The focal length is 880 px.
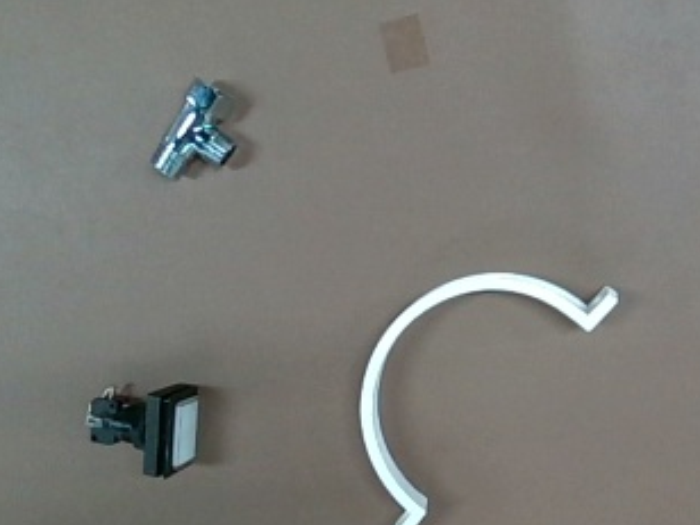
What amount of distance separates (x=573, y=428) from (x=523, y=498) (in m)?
0.054

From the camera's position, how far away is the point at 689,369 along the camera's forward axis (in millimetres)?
509

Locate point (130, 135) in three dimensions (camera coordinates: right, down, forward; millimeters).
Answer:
(-126, -74, 551)

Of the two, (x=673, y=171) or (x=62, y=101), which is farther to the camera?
(x=62, y=101)

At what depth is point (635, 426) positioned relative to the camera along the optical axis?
51.8 cm

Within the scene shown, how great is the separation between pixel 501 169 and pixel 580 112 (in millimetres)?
57

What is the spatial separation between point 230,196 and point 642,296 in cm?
25.3

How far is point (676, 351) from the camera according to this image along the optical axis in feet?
1.672

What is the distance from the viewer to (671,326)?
1.669 feet

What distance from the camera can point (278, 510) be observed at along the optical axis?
0.558 metres

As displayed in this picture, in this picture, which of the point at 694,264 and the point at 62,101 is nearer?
the point at 694,264

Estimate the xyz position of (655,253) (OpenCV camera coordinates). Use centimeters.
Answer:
(18.2, -0.6, 50.7)

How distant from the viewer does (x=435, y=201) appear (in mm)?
525

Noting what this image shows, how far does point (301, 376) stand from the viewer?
1.798ft

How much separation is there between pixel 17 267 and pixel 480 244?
27.9 centimetres

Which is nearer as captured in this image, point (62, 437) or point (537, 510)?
point (537, 510)

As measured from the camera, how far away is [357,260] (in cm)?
53.6

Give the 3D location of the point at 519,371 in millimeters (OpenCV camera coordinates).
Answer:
(103, 66, 526)

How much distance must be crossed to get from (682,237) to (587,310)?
0.073m

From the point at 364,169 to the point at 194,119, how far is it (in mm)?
101

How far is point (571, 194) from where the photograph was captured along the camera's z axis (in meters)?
0.512
